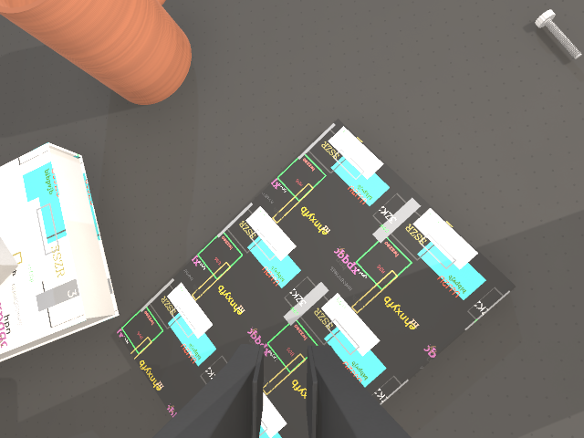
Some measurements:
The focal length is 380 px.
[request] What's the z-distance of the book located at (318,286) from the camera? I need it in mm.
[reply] 222mm
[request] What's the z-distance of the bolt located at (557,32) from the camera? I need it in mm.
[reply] 218mm
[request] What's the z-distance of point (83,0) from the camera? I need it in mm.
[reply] 194mm
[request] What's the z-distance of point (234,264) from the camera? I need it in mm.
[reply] 237mm
